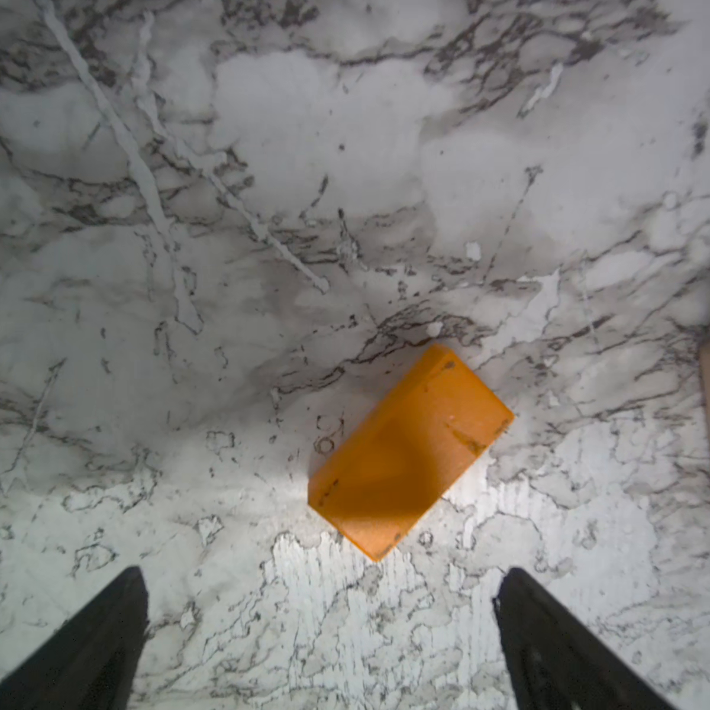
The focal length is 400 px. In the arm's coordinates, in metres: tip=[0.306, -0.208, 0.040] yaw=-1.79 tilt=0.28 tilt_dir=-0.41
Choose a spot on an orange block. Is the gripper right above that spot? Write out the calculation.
Orange block: at (441, 418)
Where the gripper would land: (311, 506)
Gap right in the picture ≈ 0.036 m
Gap up in the picture ≈ 0.033 m
Picture right, in the arm's axes = (cos(yaw), sin(yaw)) = (cos(-1.79), sin(-1.79)) = (-0.217, -0.976)
Picture up, in the arm's axes = (-sin(yaw), cos(yaw)) = (0.976, -0.217)
Move = gap right × picture right + gap up × picture up = 0.036 × (-0.217, -0.976) + 0.033 × (0.976, -0.217) = (0.024, -0.042) m
New position = tip + move = (0.306, -0.208) + (0.024, -0.042) = (0.330, -0.250) m
Distance to move = √(0.024² + (-0.042)²) = 0.048 m
Lined up (within 0.02 m)? 0.048 ≥ 0.02, so no
